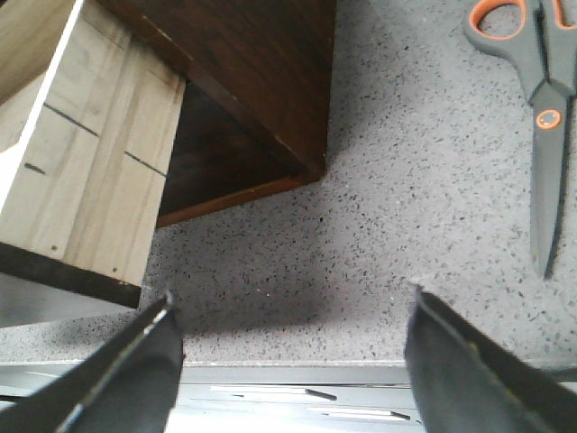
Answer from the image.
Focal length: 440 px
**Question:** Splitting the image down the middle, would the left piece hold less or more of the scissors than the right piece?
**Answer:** less

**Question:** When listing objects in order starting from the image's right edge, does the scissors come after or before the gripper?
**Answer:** before

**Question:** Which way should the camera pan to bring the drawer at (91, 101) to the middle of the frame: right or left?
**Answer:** left

